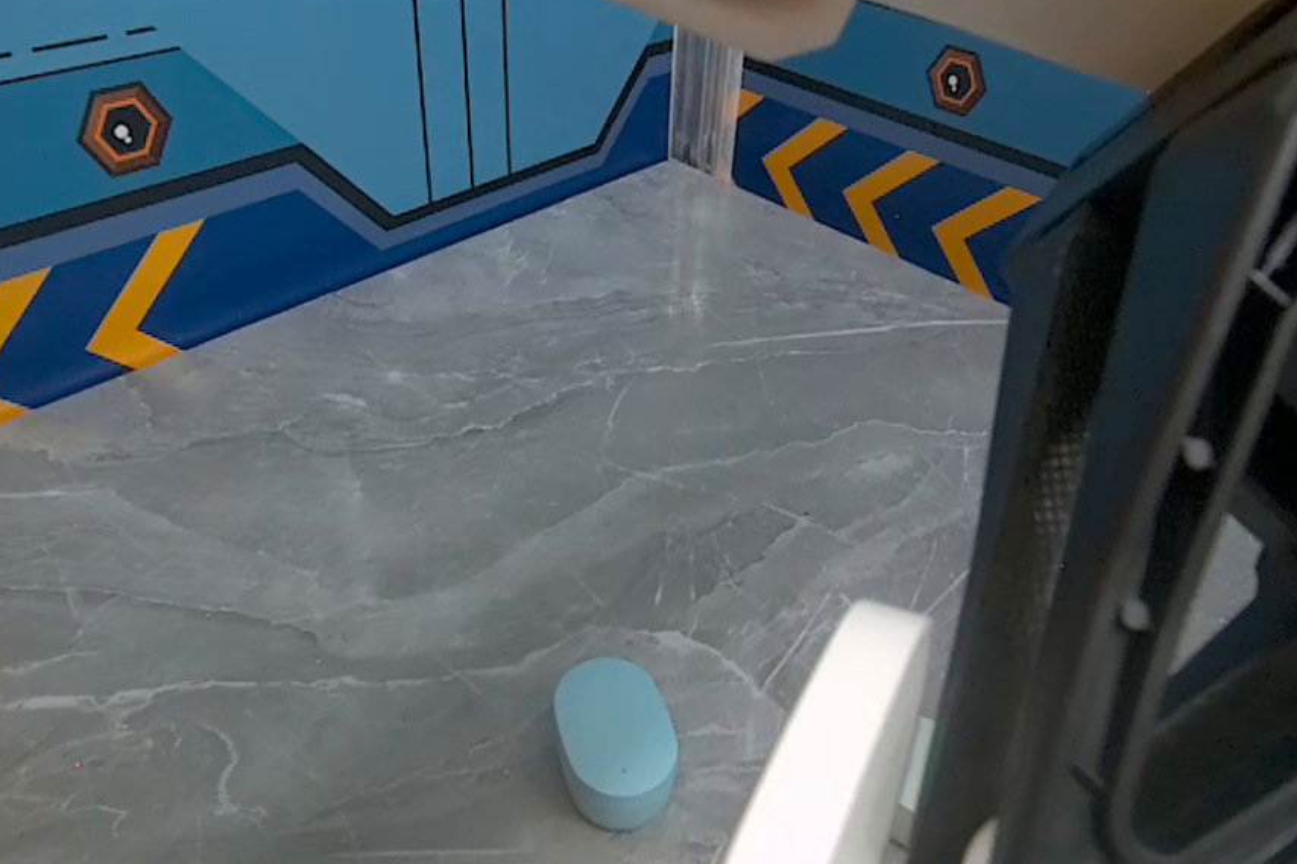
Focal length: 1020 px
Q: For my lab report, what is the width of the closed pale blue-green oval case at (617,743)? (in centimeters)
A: 4.2 cm.
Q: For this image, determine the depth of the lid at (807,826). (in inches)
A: 3.4 in.
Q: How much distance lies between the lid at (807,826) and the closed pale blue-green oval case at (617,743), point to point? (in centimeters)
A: 29.3 cm.
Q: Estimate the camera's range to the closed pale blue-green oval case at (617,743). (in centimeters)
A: 36.5 cm.
